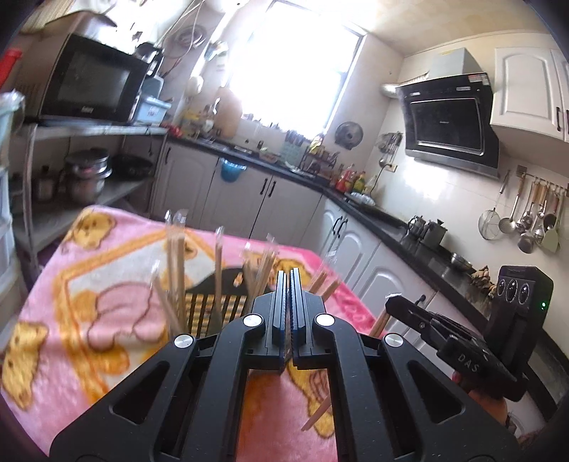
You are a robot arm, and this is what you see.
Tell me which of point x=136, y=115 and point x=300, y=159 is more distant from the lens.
point x=300, y=159
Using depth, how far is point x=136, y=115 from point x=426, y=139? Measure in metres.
1.87 m
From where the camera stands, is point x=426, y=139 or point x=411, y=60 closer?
point x=426, y=139
